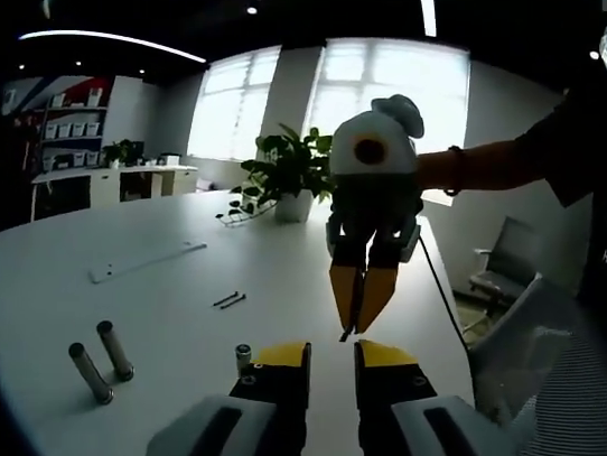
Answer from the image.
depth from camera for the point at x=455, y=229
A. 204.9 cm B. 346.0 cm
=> A.
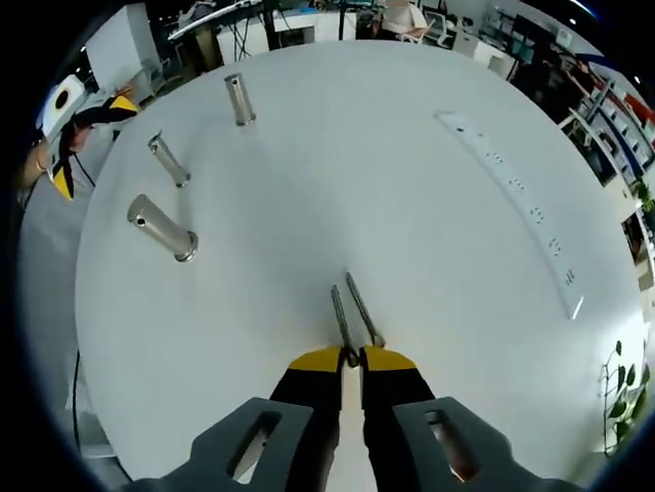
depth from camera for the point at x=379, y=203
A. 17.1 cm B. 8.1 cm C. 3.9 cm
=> A.
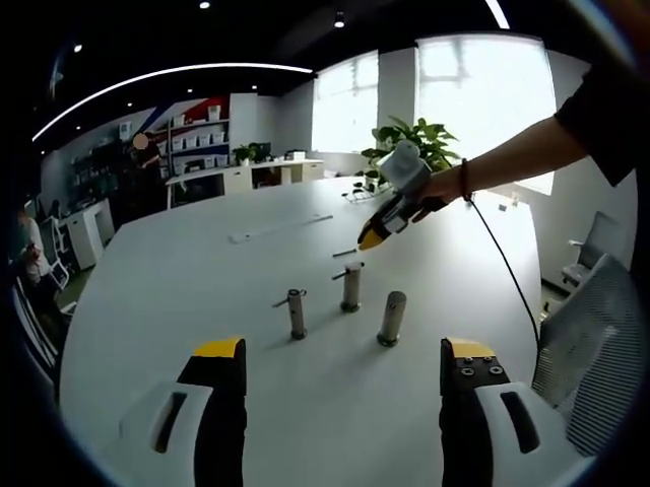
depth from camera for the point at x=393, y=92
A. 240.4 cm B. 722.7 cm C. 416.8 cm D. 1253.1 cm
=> A.
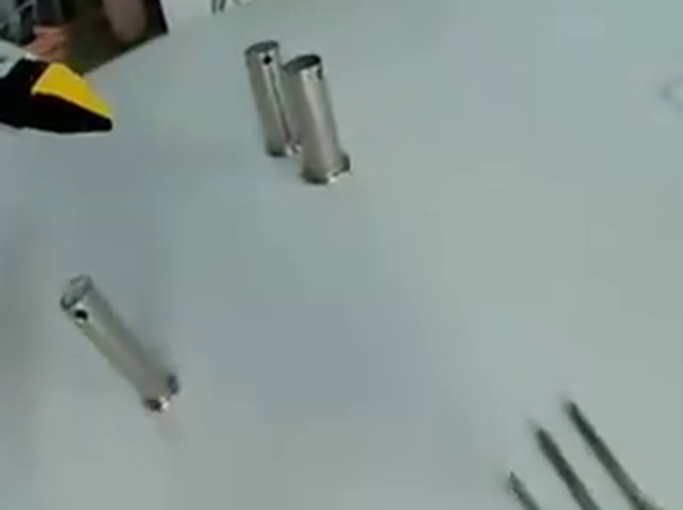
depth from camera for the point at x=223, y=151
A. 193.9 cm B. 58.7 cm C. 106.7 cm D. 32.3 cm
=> D.
